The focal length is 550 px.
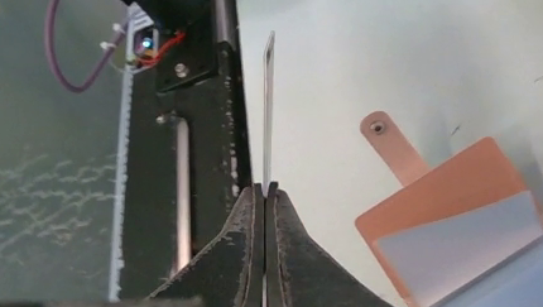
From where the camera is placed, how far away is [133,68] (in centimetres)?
60.0

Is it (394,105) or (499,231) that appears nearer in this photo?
(499,231)

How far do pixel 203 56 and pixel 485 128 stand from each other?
28.7 centimetres

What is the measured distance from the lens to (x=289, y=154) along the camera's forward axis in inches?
18.09

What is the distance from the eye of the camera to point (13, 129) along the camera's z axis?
2.135 ft

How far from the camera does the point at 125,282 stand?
18.34 inches

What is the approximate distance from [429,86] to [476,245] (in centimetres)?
15.4

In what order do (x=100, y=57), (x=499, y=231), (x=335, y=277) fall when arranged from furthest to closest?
(x=100, y=57), (x=499, y=231), (x=335, y=277)

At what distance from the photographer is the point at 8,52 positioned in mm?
745

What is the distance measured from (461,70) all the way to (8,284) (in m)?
0.459

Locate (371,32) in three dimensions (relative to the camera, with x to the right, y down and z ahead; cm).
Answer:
(8.9, -10.8, 48.3)

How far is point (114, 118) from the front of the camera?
0.577 m

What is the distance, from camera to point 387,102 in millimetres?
441

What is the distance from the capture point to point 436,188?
1.144ft

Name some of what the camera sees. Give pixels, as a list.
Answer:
- card [267, 104]

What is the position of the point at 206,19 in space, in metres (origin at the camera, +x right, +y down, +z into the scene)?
(-0.070, -0.143, 0.579)

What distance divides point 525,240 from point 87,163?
0.417 m

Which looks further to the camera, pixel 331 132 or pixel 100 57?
pixel 100 57
